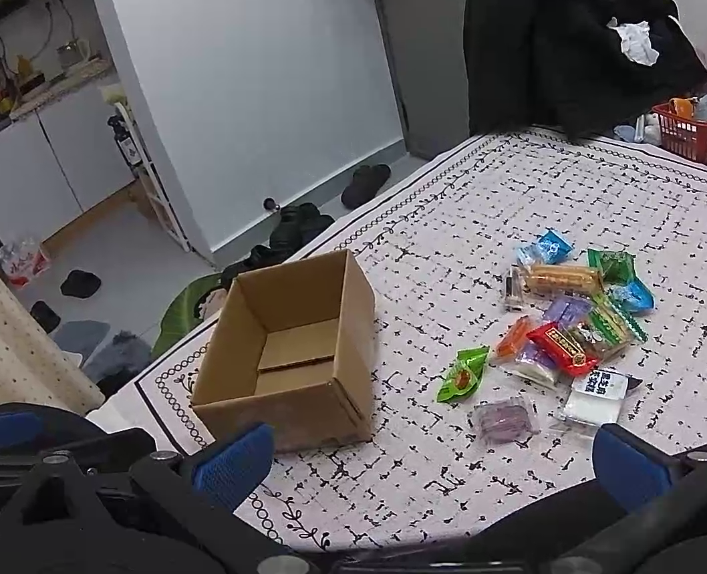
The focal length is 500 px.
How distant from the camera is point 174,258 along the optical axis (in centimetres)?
178.9

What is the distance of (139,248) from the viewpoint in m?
1.948

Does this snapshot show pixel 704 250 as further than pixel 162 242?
No

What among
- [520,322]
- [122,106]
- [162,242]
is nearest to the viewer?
[520,322]

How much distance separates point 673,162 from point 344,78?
127.3 centimetres

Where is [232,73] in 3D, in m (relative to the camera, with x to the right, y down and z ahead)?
(-0.393, -0.655, 1.420)

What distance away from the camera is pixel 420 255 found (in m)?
0.656

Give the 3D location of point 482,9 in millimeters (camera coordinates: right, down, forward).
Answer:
(214, -505, 779)

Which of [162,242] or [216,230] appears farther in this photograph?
[162,242]

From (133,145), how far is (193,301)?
0.601m

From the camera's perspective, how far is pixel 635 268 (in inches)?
19.98

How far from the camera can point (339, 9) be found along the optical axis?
5.041 ft

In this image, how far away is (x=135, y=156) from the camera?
1.610 m

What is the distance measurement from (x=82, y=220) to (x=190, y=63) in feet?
4.559

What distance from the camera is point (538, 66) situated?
0.737 m

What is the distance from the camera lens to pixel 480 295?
562 mm

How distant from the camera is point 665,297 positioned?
1.502 ft

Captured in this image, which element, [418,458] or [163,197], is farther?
[163,197]

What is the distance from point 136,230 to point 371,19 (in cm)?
133.3

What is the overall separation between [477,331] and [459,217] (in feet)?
0.760

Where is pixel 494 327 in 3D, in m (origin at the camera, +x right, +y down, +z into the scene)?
(0.151, 0.043, 0.519)

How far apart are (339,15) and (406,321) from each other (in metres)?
1.389

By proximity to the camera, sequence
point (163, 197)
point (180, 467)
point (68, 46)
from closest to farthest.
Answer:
point (180, 467) < point (163, 197) < point (68, 46)
